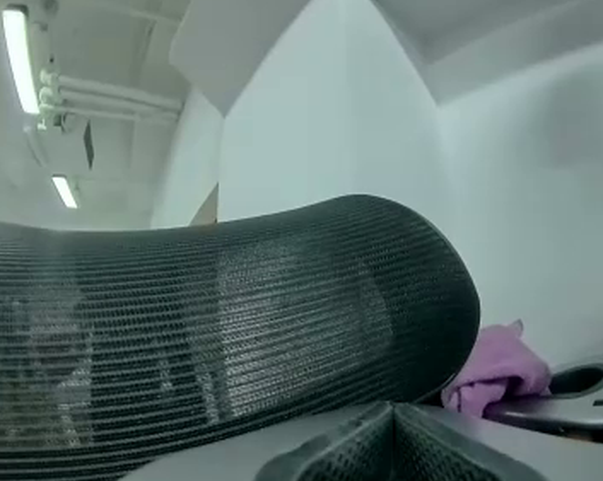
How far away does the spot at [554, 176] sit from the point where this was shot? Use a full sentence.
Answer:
The range from the camera to the spot at [554, 176] is 0.186 m.
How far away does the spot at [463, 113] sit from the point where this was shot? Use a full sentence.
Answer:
The range from the camera to the spot at [463, 113] is 0.288 m.
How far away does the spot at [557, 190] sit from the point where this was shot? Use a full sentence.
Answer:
The range from the camera to the spot at [557, 190] is 0.182 m.
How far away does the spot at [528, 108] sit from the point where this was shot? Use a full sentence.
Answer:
The range from the camera to the spot at [528, 108] is 0.214 m.
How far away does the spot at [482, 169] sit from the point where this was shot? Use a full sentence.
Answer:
The range from the camera to the spot at [482, 169] is 0.261 m.
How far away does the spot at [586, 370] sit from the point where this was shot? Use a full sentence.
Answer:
The range from the camera to the spot at [586, 370] is 0.088 m.
